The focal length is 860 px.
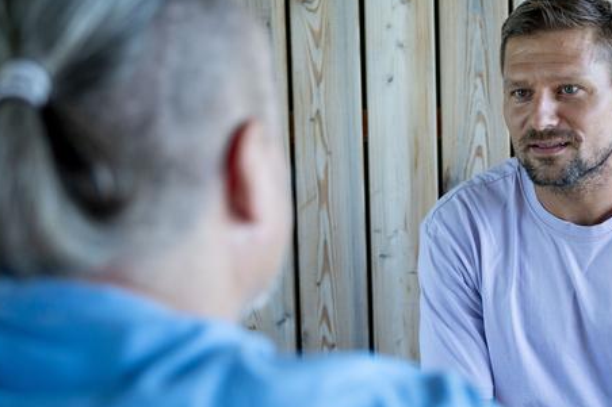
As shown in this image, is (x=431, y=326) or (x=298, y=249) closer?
(x=431, y=326)

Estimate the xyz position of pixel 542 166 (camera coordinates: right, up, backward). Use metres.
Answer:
(0.51, 0.08, -1.85)

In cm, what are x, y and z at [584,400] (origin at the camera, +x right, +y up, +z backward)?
(57, -41, -175)

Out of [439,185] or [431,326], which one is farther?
[439,185]

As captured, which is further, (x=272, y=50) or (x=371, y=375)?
(x=272, y=50)

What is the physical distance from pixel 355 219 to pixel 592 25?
81 cm

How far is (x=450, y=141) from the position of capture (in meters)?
2.33

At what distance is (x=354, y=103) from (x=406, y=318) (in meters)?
0.61

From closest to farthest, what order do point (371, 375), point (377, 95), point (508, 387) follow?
point (371, 375), point (508, 387), point (377, 95)

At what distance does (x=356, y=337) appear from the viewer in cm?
240

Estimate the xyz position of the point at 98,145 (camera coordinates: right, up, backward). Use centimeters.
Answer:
(-14, 4, -57)

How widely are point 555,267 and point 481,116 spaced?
63cm

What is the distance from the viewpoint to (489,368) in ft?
5.98

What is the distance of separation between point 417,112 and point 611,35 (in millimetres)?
556

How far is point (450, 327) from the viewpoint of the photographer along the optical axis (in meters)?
1.84

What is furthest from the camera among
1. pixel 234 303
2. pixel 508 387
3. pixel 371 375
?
pixel 508 387

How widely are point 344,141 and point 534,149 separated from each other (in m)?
0.62

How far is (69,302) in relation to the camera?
571 millimetres

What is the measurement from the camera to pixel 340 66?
233cm

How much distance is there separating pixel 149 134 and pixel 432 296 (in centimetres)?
138

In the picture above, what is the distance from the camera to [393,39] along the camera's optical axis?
2309 millimetres

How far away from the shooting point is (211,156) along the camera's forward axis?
620mm

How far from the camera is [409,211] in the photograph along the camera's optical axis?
7.70 ft
